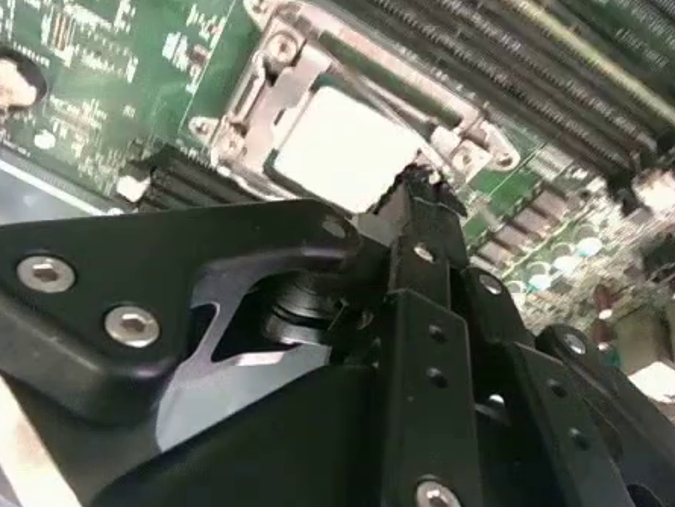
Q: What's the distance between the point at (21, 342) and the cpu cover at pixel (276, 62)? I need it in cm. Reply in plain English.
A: The 3D distance between the point at (21, 342) and the cpu cover at pixel (276, 62) comes to 14.2 cm.
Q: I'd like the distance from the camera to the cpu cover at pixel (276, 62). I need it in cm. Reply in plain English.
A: The cpu cover at pixel (276, 62) sits 19.1 cm from the camera.
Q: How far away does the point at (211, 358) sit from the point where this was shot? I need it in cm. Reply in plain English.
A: The point at (211, 358) appears at a camera distance of 9.9 cm.
